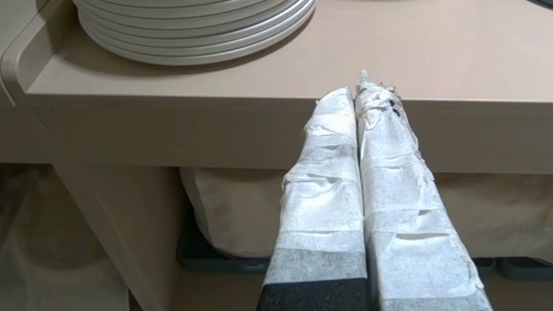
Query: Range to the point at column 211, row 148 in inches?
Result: 16.6 inches
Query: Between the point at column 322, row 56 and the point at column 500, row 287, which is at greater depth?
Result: The point at column 500, row 287
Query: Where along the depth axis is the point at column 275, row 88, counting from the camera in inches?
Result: 14.7 inches
